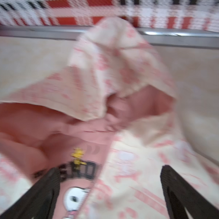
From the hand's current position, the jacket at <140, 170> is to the right.
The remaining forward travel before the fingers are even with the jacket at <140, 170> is 2.7 in.
